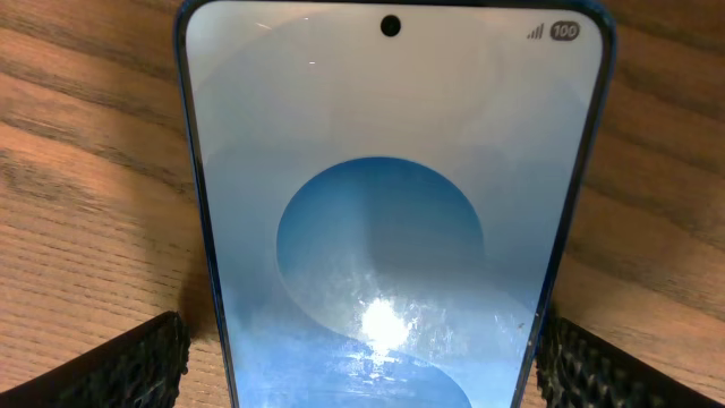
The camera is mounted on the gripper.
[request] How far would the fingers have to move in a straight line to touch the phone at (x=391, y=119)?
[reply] 5.7 centimeters.
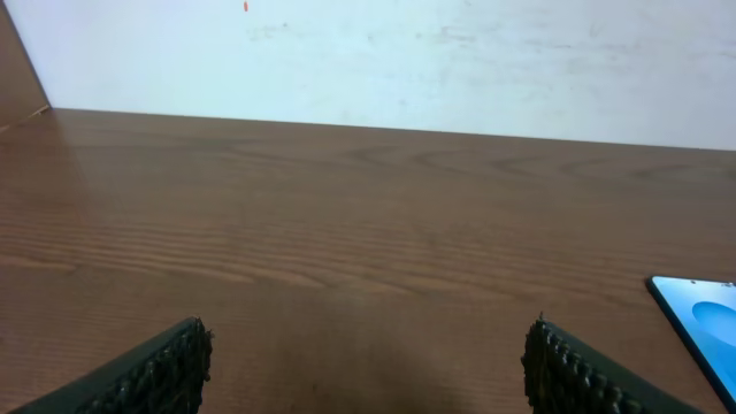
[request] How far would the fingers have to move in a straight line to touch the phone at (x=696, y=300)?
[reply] 34.8 centimeters.
